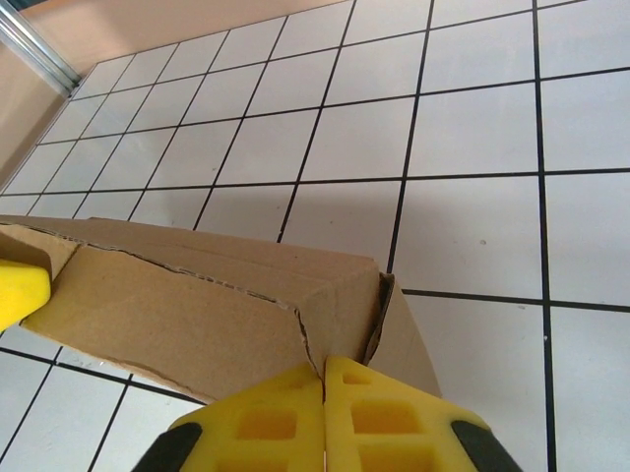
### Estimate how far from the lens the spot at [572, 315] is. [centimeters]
That's 22.7 cm.

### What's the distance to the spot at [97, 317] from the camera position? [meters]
Maybe 0.152 m.

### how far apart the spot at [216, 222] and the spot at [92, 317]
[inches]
Approximately 9.1 in.

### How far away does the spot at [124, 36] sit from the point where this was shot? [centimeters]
64.4 cm from the camera.

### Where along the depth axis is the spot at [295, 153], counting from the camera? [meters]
Close to 0.386 m.

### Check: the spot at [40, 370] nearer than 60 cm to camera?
Yes.

